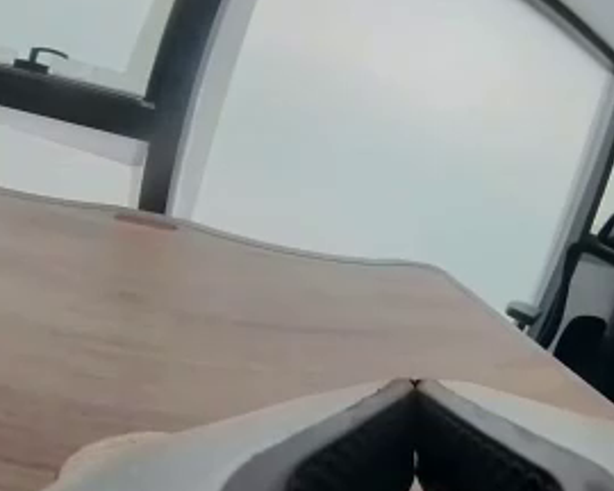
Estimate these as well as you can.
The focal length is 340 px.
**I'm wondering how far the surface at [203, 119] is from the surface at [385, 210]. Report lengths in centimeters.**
I get 62.8 centimeters.

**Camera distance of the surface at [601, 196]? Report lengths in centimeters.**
Roughly 117.6 centimeters.

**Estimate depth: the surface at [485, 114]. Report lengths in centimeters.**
Close to 105.1 centimeters.

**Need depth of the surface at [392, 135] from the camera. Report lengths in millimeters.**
The surface at [392, 135] sits about 1034 millimeters away.

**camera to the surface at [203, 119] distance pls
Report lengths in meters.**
0.947 meters from the camera.

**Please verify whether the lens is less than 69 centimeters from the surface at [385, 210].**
No

